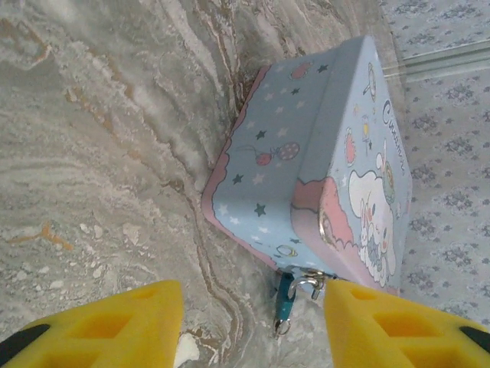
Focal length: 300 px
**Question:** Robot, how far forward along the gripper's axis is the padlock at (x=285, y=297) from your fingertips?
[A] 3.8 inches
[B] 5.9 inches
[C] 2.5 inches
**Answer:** [A] 3.8 inches

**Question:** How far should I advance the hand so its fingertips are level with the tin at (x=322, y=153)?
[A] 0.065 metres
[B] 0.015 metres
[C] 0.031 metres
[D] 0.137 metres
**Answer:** [A] 0.065 metres

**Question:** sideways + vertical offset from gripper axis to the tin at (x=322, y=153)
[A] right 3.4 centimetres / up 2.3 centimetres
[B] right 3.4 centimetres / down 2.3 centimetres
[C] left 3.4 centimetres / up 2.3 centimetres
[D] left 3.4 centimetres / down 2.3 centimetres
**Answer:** [A] right 3.4 centimetres / up 2.3 centimetres

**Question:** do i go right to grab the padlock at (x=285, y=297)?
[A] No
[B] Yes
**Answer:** [B] Yes

